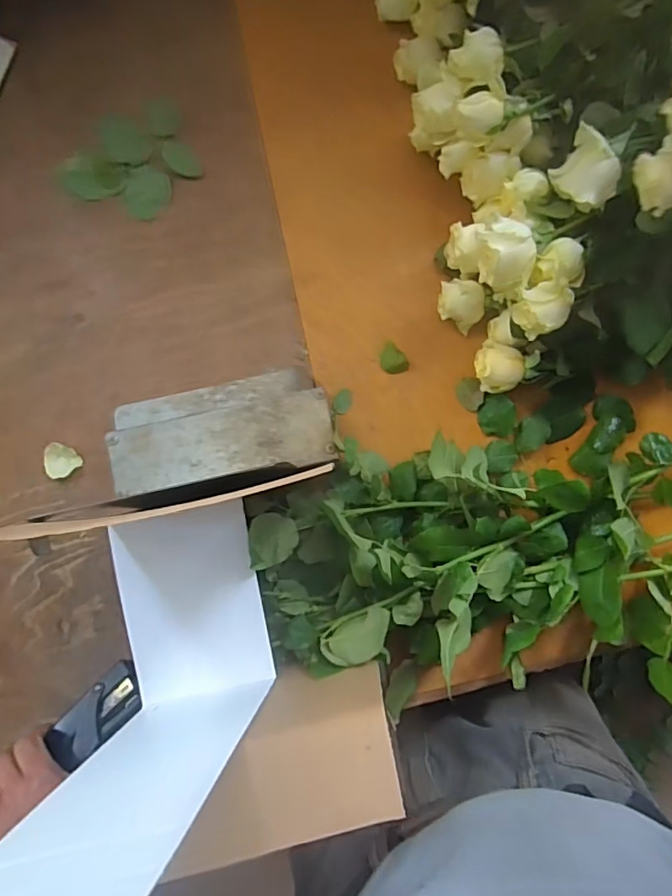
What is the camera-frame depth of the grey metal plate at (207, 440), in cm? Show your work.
Edges: (107, 450), (330, 412)
Real size across the view ~ 22.8 cm
Apparent size = sqrt((330 - 107)**2 + (450 - 412)**2) = 226 px
Focal length ~ 530 px
Depth = focal length * real size / apparent size = 530 * 22.8 / 226 = 53.5 cm
